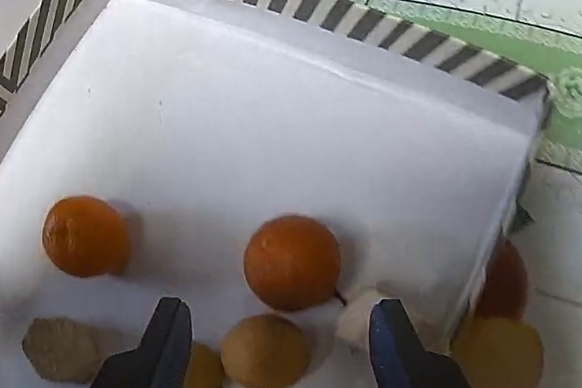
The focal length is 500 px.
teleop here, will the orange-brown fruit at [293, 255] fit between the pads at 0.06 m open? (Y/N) Y
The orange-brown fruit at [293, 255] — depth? Its depth is about 14.9 cm.
